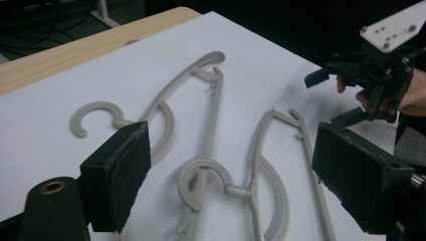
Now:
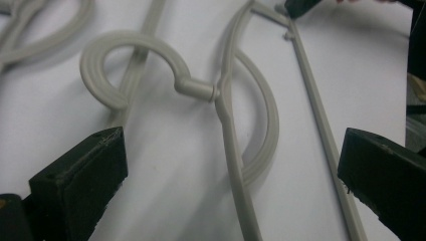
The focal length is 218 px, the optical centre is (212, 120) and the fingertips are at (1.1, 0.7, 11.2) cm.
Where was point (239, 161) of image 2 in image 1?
[262, 239]
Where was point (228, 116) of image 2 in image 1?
[255, 210]
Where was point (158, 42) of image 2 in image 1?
[214, 163]
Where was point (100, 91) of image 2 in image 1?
[187, 200]
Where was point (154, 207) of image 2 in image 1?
out of view
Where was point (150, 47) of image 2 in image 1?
[210, 166]
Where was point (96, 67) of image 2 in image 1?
[184, 185]
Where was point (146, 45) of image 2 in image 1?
[207, 166]
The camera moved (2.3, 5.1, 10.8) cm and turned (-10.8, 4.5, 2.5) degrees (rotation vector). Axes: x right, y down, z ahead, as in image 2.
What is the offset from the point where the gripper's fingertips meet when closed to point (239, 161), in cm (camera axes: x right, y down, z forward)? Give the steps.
Match in image 1: (262, 239)
Lens distortion: small, but the parallax is too slight for a reliable depth
Depth ~ 14.5 cm
Right of the camera = (x - centre x) * depth / focal length = (239 - 212) * 14.5 / 218 = 1.8 cm
Down from the camera = (y - centre y) * depth / focal length = (161 - 120) * 14.5 / 218 = 2.7 cm
From the fingertips = (right, down, depth) - fingertips = (1.8, 2.7, 14.5) - (1.1, 0.7, 11.2) = (0.7, 2.0, 3.3) cm
Between the fingers? no
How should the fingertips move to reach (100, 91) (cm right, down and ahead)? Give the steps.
Match in image 1: (187, 200)
Lens distortion: small
Corrected for the turn = (187, 200) rotated by (10.8, -4.5, -2.5) degrees = (174, 158)
Shift in x = 174 - 100 = 74 px
Pixels from centre = 174 - 212 = -38 px
Depth = (focal length * move right - pixels from centre * move ahead) / shift = (218 * 2.3 - (-38) * 10.8) / 74 = (501.4 - (-410.4)) / 74 = 911.8 / 74 = 12.3 cm
Right of the camera = (x - centre x) * depth / focal length = (100 - 212) * 12.3 / 218 = -6.3 cm
Down from the camera = (y - centre y) * depth / focal length = (91 - 120) * 12.3 / 218 = -1.6 cm
From the fingertips = (right, down, depth) - fingertips = (-6.3, -1.6, 12.3) - (1.1, 0.7, 11.2) = (-7.4, -2.3, 1.1) cm
Between the fingers? no
